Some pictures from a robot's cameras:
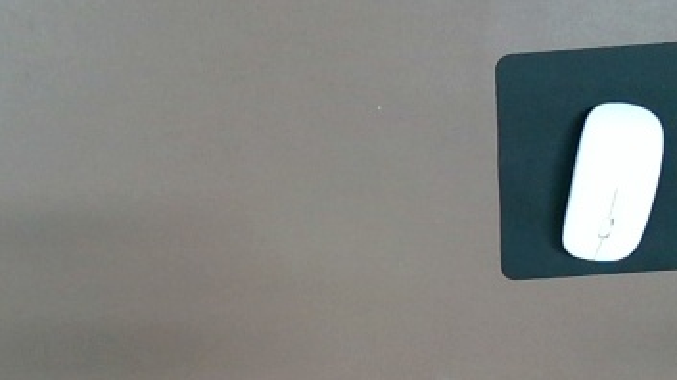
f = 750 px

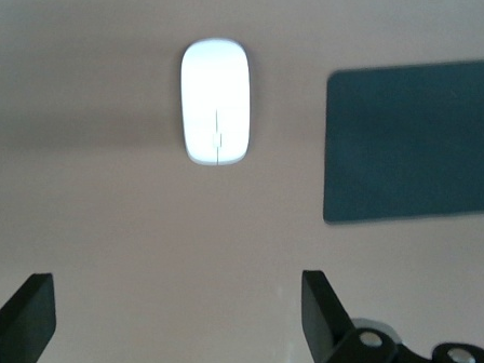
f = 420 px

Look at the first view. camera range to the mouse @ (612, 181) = 20.2 inches
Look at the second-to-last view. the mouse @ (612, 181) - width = 2.3 inches
